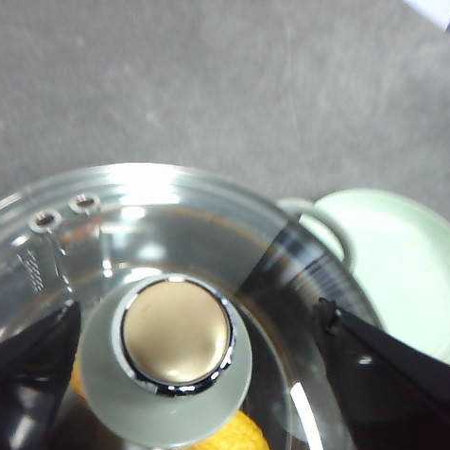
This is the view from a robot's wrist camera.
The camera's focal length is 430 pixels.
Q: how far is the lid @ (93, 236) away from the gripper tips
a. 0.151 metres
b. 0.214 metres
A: a. 0.151 metres
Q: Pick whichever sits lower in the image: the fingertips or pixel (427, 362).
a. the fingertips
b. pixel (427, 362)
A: b. pixel (427, 362)
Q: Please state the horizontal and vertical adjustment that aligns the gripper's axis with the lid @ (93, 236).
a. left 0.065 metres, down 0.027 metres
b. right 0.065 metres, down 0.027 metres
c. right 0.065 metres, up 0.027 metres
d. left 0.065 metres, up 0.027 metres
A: a. left 0.065 metres, down 0.027 metres
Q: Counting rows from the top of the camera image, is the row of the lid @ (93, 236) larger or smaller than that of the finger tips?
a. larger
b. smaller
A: b. smaller
